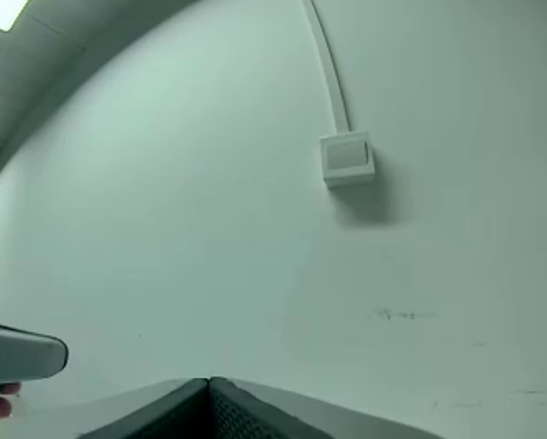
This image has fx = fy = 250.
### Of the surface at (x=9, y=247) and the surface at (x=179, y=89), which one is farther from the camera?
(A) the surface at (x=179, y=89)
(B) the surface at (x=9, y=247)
(B) the surface at (x=9, y=247)

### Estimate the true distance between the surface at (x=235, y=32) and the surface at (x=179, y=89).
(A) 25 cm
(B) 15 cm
(A) 25 cm

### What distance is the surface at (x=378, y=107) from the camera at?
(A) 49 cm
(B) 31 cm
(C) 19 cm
(A) 49 cm

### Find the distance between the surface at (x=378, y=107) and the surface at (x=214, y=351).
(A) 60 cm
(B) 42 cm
(A) 60 cm

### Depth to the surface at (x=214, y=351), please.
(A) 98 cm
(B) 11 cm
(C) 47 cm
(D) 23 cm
(C) 47 cm

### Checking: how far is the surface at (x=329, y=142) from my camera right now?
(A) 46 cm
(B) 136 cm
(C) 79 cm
(A) 46 cm

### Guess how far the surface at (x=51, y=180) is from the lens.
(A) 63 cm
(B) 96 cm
(B) 96 cm

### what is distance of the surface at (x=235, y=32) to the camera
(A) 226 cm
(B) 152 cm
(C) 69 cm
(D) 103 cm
(C) 69 cm

